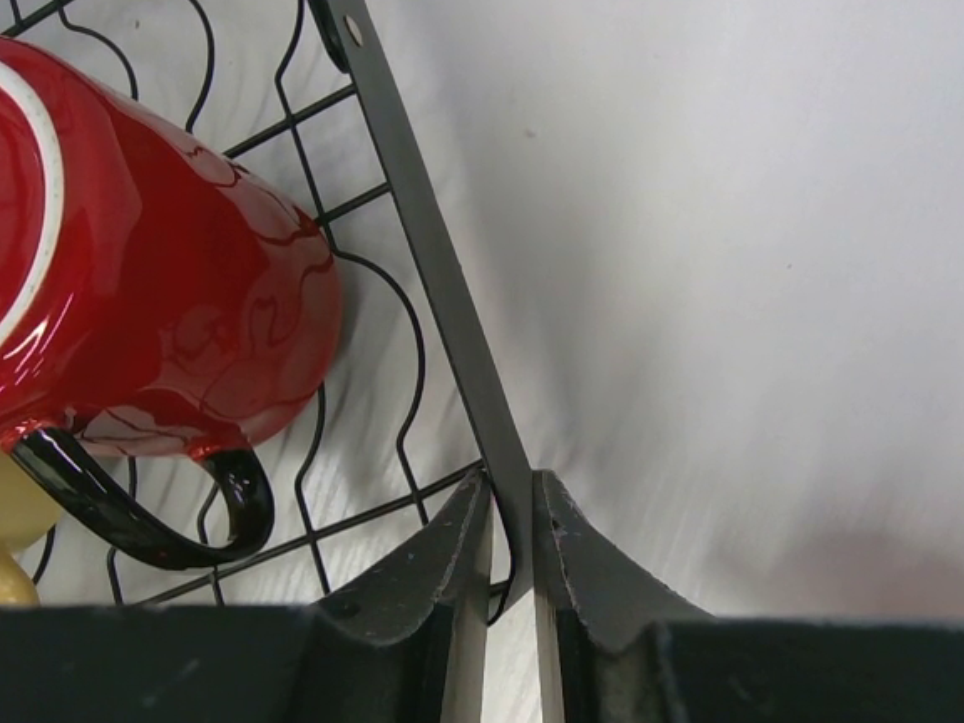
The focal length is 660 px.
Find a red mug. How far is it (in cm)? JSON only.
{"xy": [146, 273], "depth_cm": 13.0}
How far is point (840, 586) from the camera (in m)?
0.182
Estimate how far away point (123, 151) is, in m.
0.126
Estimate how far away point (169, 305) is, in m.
0.136
